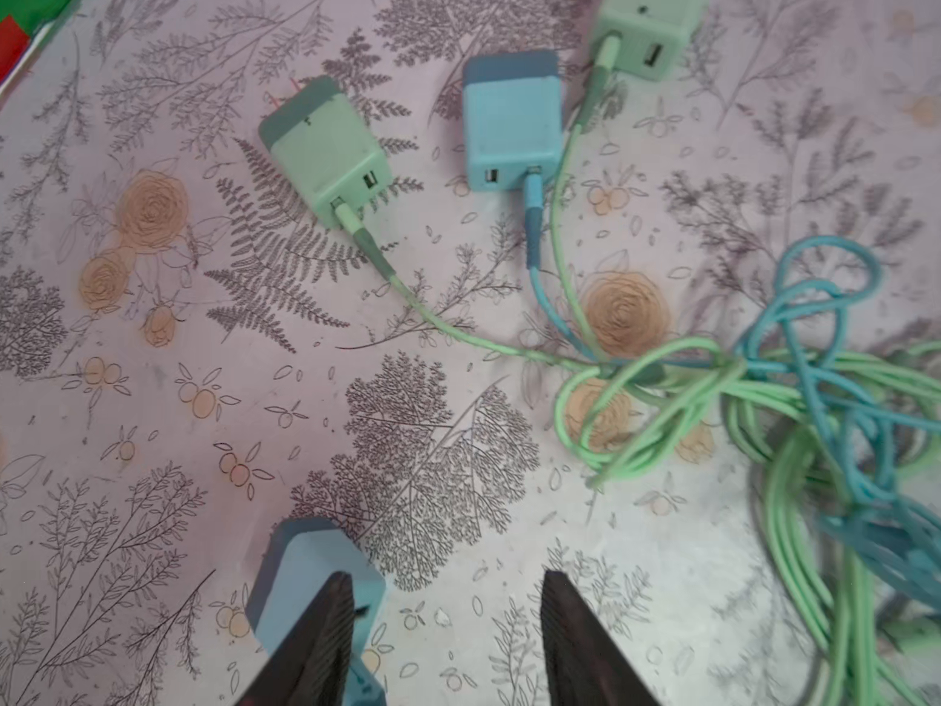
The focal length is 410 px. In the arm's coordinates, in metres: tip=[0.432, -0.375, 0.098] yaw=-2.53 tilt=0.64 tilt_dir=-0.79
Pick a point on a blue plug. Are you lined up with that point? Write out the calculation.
Blue plug: pixel (513, 89)
Going straight down, the gripper lands at: (469, 518)
Offset right in the picture ~ 0.022 m
Offset up in the picture ~ 0.165 m
Picture right, in the arm's axes = (cos(yaw), sin(yaw)) = (cos(-2.53), sin(-2.53)) = (-0.819, -0.574)
Picture up, in the arm's axes = (-sin(yaw), cos(yaw)) = (0.574, -0.819)
Move = offset right * picture right + offset up * picture up = 0.022 * (-0.819, -0.574) + 0.165 * (0.574, -0.819) = (0.077, -0.148) m
Target = tip + move = (0.432, -0.375) + (0.077, -0.148) = (0.509, -0.523) m
Distance to move = sqrt(0.077**2 + (-0.148)**2) = 0.167 m
Lined up (within 0.02 m)? 0.167 >= 0.02, so no
